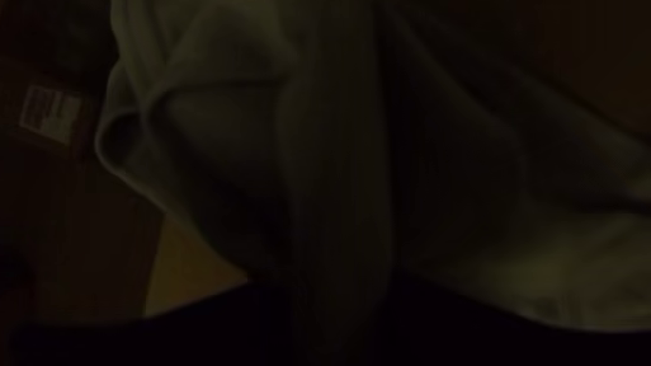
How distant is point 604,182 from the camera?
174 millimetres

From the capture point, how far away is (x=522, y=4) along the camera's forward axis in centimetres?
20.3

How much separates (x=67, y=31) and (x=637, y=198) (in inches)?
29.47

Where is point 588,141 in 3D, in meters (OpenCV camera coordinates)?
(0.117, -0.017, 0.170)

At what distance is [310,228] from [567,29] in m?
0.203

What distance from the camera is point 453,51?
0.141 meters

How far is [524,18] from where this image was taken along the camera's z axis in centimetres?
20.3

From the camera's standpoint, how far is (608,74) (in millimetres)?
208

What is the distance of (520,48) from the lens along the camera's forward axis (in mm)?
203

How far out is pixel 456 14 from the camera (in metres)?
0.200

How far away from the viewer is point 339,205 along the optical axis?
8.7 centimetres

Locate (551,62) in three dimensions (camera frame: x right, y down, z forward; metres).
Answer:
(0.119, -0.062, 0.205)

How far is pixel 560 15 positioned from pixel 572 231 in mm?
122

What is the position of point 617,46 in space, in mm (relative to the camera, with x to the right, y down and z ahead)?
(173, -79, 209)

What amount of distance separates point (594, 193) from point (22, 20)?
2.154ft

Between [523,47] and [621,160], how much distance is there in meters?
0.077

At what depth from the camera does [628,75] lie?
0.689ft

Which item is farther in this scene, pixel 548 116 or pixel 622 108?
pixel 622 108
